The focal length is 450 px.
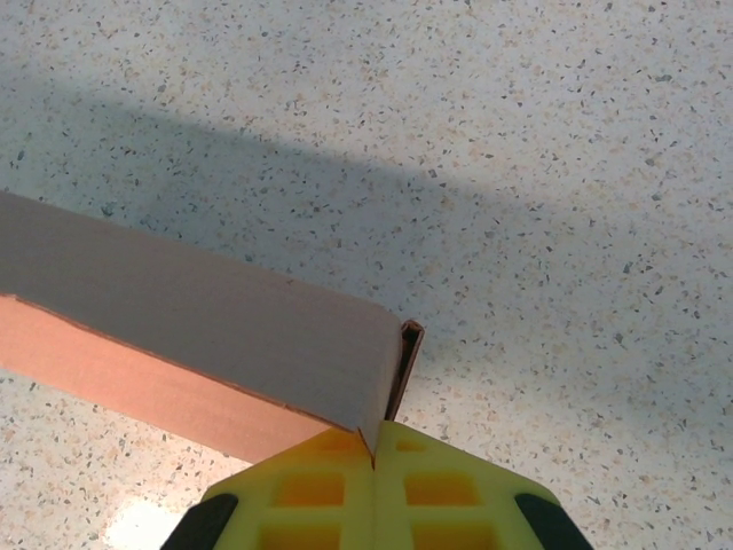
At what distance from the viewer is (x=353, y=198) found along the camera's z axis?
21.9 centimetres

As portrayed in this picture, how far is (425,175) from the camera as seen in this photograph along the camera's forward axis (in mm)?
217

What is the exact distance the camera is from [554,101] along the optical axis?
21.8 cm

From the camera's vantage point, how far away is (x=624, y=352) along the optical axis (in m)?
0.193

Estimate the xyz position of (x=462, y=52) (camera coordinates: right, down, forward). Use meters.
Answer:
(0.048, -0.116, 0.228)

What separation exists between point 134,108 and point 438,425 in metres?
0.226

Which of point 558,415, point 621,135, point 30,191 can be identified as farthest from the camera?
point 30,191

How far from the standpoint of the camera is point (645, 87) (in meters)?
0.215

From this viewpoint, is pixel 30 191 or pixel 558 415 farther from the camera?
pixel 30 191

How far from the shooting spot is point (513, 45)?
22.5 cm

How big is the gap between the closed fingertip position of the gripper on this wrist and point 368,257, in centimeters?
12.8

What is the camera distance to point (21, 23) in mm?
259

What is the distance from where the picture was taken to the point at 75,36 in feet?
0.833

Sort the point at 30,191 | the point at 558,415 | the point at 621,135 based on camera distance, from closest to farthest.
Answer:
1. the point at 558,415
2. the point at 621,135
3. the point at 30,191

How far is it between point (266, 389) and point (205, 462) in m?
0.143

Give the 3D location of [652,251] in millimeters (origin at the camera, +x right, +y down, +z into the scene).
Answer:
(128, -13, 200)

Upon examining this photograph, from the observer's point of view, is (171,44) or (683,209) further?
(171,44)

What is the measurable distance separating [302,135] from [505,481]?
0.199 m

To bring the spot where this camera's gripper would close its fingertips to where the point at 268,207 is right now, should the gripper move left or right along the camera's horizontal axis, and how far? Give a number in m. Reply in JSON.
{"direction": "left", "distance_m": 0.051}

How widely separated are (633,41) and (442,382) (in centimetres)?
19.2

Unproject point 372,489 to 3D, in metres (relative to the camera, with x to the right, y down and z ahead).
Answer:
(0.001, 0.031, 0.065)

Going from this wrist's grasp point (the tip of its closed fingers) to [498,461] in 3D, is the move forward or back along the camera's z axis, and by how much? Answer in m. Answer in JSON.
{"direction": "forward", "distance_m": 0.097}

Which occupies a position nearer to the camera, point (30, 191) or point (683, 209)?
point (683, 209)

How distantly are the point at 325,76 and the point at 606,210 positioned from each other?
15.4 cm

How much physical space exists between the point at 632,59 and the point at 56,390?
325 mm

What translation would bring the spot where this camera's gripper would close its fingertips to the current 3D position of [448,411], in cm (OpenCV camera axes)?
(3.4, 2.3, 10.3)

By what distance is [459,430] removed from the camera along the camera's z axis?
0.636 ft
